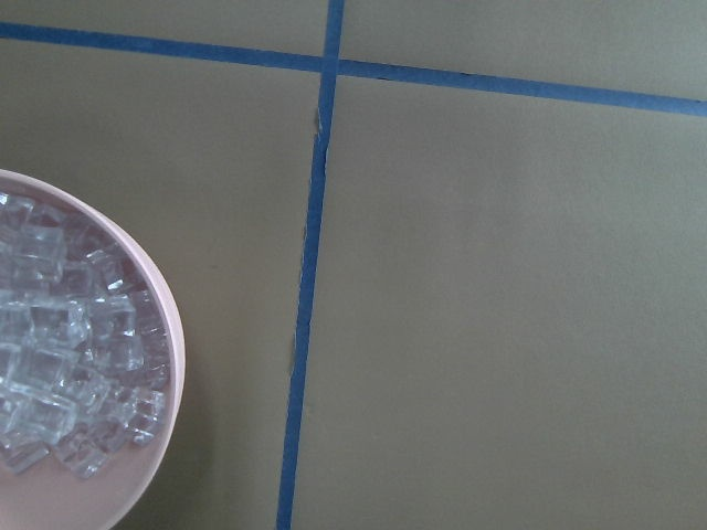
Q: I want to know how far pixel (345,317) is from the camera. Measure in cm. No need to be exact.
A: 34
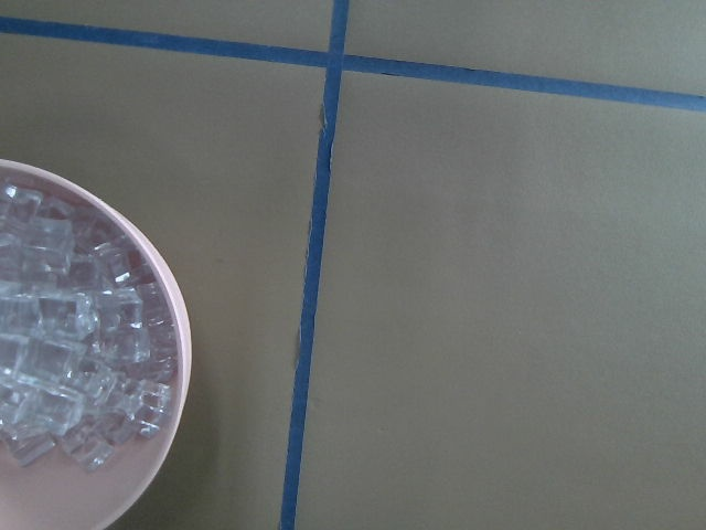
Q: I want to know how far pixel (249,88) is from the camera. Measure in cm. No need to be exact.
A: 34
